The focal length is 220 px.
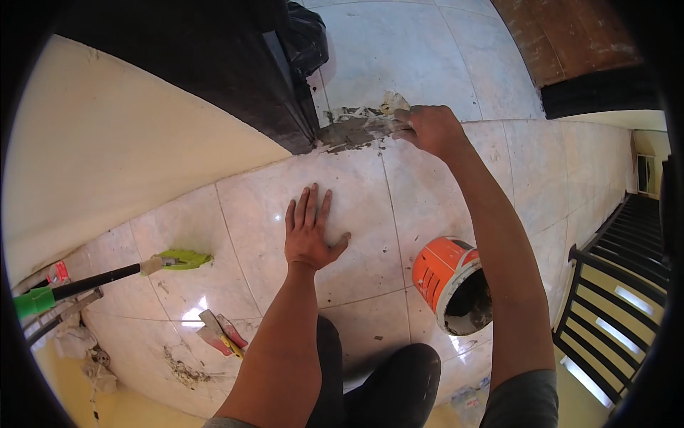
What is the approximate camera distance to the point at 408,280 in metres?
0.535

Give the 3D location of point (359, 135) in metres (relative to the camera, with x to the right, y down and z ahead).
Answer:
(0.038, -0.160, 0.444)

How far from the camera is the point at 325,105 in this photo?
1.445ft

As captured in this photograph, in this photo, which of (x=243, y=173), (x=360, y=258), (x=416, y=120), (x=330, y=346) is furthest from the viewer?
(x=360, y=258)

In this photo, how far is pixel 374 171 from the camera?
484mm

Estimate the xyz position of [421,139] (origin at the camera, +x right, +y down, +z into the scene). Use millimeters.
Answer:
(137, -123, 341)

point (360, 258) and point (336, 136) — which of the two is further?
point (360, 258)

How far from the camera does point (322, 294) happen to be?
526 mm

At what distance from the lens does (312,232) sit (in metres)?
0.466

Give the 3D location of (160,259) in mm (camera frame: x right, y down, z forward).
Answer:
(-391, 102, 350)

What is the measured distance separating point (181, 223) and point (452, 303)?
735 mm

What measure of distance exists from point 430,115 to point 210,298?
2.279ft

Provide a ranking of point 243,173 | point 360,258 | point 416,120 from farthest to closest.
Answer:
1. point 360,258
2. point 243,173
3. point 416,120

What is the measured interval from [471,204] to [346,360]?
1.922 ft

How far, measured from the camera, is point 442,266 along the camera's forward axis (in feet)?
1.331

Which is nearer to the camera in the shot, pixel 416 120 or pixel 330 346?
pixel 416 120

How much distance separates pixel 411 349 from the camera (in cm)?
50.7

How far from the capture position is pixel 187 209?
0.471 meters

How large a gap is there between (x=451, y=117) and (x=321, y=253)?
371mm

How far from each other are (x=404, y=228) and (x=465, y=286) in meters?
0.243

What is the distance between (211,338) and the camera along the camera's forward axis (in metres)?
0.535

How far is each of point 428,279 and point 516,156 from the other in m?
0.464
